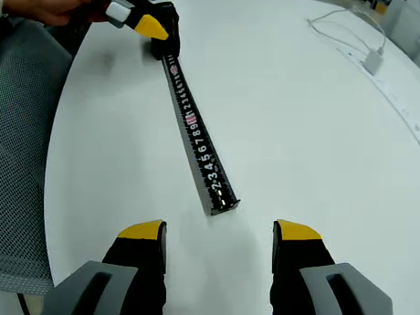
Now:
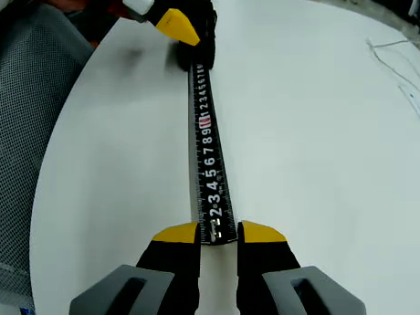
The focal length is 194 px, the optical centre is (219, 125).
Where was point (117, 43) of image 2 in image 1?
[95, 49]
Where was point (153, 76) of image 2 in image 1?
[135, 67]
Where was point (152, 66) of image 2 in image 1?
[132, 60]
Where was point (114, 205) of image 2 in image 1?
[124, 159]
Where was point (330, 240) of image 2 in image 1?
[296, 154]
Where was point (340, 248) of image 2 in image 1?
[306, 159]
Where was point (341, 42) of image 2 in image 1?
[282, 23]
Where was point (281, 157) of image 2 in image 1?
[242, 103]
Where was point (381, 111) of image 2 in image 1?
[320, 68]
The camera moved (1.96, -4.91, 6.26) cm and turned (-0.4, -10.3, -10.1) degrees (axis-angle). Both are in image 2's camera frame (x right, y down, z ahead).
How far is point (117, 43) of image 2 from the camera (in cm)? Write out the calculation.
Match in image 1: (95, 49)
Lens distortion: too large to triangulate
Estimated depth ~ 29.1 cm
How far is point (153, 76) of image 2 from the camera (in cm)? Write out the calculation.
Match in image 1: (135, 67)
Lens distortion: too large to triangulate
Estimated depth ~ 22.9 cm
